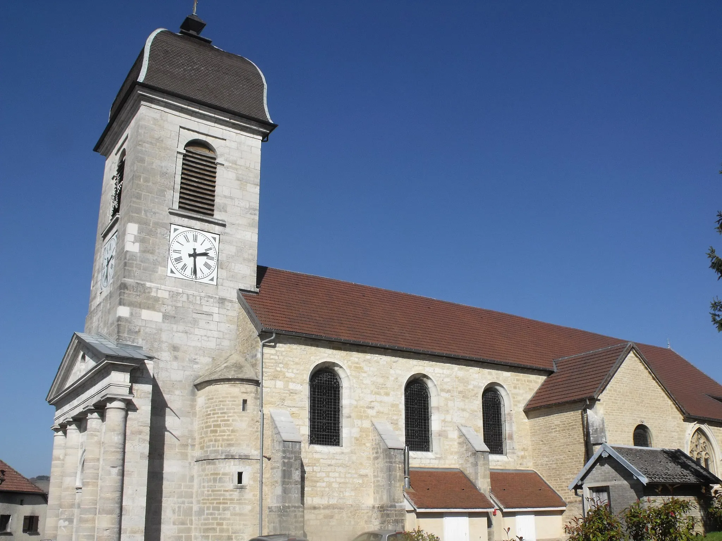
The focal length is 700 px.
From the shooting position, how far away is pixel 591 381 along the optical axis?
2283 cm

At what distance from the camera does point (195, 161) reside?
2216 cm

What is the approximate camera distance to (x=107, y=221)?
2302 cm

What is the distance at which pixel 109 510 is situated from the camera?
1661 cm

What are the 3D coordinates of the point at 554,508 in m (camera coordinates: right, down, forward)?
(6.17, 7.60, 22.19)

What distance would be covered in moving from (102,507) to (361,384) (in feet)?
25.9

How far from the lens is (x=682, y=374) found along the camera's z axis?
29344 millimetres

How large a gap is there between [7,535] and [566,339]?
2559cm

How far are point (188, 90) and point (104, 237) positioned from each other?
5498 millimetres

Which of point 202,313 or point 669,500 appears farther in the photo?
point 202,313

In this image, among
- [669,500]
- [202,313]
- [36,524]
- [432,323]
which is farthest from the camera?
[36,524]

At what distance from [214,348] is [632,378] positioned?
44.3 ft

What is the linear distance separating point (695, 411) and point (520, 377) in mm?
6451

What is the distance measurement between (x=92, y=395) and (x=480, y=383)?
40.8 ft

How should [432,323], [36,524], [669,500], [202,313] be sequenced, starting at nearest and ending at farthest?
[669,500], [202,313], [432,323], [36,524]

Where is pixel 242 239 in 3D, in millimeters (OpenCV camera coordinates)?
(-3811, -999, 22297)

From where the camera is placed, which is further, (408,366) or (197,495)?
(408,366)

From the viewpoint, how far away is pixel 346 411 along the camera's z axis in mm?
20531

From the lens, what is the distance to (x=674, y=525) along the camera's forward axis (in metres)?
13.2

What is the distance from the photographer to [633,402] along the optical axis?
2262cm

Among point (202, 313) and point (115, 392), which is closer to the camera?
point (115, 392)

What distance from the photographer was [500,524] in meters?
21.1

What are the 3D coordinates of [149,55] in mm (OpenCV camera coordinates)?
(-6736, -6859, 22188)
